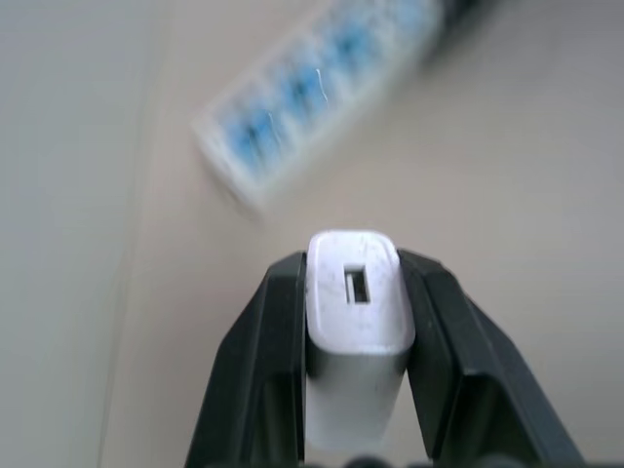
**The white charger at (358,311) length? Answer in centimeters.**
5.7 cm

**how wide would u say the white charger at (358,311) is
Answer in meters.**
0.020 m

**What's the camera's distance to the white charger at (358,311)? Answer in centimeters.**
8.0 cm

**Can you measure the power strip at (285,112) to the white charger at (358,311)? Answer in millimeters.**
191 mm

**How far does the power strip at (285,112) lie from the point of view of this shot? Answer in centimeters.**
24.4 cm

